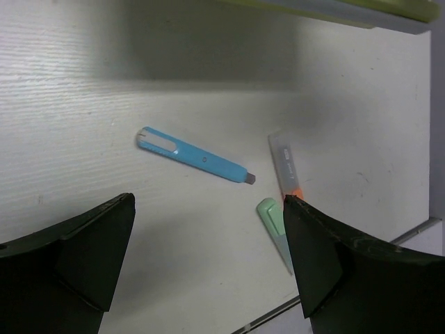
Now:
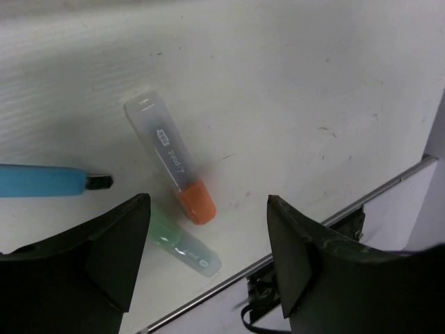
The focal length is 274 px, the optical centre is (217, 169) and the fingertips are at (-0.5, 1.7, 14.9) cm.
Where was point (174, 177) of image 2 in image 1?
[285, 183]
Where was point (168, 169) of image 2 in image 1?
[283, 177]
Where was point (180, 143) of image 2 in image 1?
[291, 161]
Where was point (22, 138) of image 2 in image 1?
[222, 141]
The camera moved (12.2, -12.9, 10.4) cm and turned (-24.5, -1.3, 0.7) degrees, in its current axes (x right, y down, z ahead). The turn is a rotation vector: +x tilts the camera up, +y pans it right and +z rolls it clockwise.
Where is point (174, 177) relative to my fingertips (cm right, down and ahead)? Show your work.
Match in image 1: (285, 183)
Lens distortion: small
With the camera's turn undone = (285, 183) rotated by (24.5, 1.3, -0.7) degrees = (297, 59)
Disparity in x = 297 - 174 = 123 px
Pixels from centre = 297 - 217 = 80 px
Depth = (focal length × move right - pixels from centre × move ahead) / disparity = (274 × 12.2 - 80 × 10.4) / 123 = (3342.8 - 832) / 123 = 2510.8 / 123 = 20.4 cm
Right of the camera = (x - centre x) × depth / focal length = (174 - 217) × 20.4 / 274 = -3.2 cm
Down from the camera = (y - centre y) × depth / focal length = (177 - 169) × 20.4 / 274 = 0.6 cm
Offset = (right, down, depth) - fingertips = (-3.2, 0.6, 20.4) - (-0.5, 1.7, 14.9) = (-2.7, -1.1, 5.5) cm
Between the fingers? no
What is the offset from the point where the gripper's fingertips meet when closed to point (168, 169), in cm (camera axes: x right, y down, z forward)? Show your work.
Match in image 1: (283, 177)
Lens distortion: small
With the camera's turn undone = (283, 177) rotated by (24.5, 1.3, -0.7) degrees = (295, 52)
Disparity in x = 295 - 168 = 127 px
Pixels from centre = 295 - 217 = 78 px
Depth = (focal length × move right - pixels from centre × move ahead) / disparity = (274 × 12.2 - 78 × 10.4) / 127 = (3342.8 - 811.2) / 127 = 2531.6 / 127 = 19.9 cm
Right of the camera = (x - centre x) × depth / focal length = (168 - 217) × 19.9 / 274 = -3.6 cm
Down from the camera = (y - centre y) × depth / focal length = (169 - 169) × 19.9 / 274 = 0.0 cm
Offset = (right, down, depth) - fingertips = (-3.6, 0.0, 19.9) - (-0.5, 1.7, 14.9) = (-3.1, -1.7, 5.0) cm
Between the fingers? no
